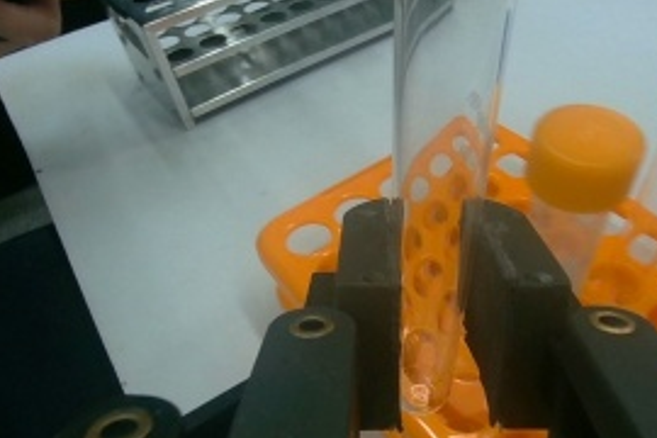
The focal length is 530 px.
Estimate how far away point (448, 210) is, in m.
0.081
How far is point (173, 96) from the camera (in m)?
0.337
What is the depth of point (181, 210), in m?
0.300
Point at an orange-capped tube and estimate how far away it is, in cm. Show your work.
Location: (587, 154)
Endpoints: (529, 166), (612, 208)
Apparent size = sqrt((612 - 529)^2 + (208 - 166)^2) = 93 px
True size: about 1.7 cm
Depth = focal length * true size / apparent size = 530 * 1.7 / 93 = 9.7 cm
